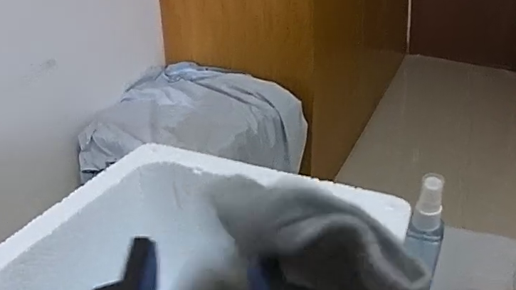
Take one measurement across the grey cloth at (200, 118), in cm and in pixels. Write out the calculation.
True size ~ 67.9 cm
Edges: (88, 124), (303, 113)
Size in the image = sqrt((303 - 88)**2 + (124 - 113)**2) = 215 px
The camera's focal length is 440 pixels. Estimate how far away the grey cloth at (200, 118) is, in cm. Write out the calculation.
Depth = focal length * true size / size in the image = 440 * 67.9 / 215 = 139.0 cm
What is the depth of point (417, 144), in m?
2.053
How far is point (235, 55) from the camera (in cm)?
148.7
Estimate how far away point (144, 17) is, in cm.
151.0
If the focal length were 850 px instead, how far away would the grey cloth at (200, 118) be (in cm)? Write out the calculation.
Depth = focal length * true size / size in the image = 850 * 67.9 / 215 = 268.4 cm
